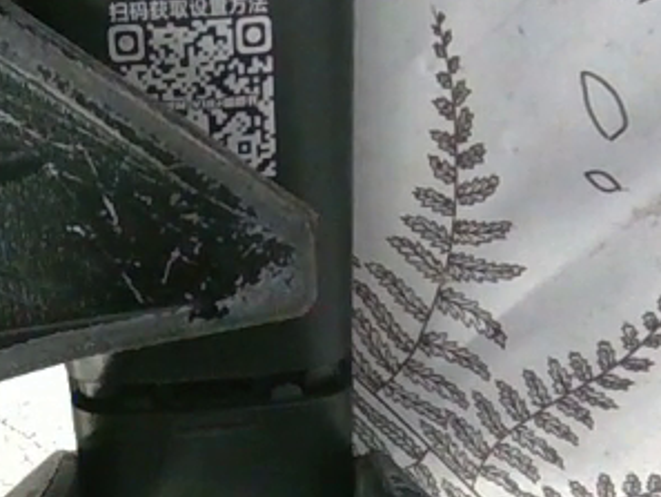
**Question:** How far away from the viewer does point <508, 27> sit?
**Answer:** About 12.1 cm

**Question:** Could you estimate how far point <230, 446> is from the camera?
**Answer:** About 12.9 cm

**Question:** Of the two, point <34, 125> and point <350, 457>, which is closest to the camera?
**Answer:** Point <34, 125>

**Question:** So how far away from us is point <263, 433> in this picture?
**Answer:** About 12.9 cm

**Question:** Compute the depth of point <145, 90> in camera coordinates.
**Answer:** About 11.2 cm

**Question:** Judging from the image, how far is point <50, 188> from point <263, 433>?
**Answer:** About 4.7 cm

